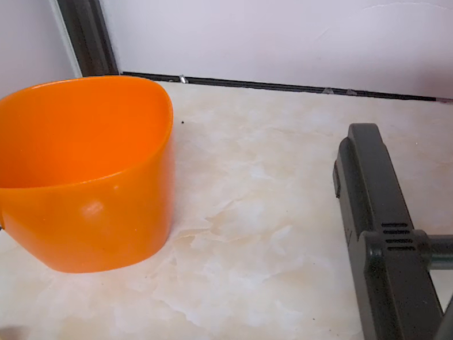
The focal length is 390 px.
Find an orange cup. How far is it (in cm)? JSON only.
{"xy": [62, 161], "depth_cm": 27.7}
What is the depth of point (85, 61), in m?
0.432
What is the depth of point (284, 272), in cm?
24.2
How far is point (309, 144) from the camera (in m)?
0.339
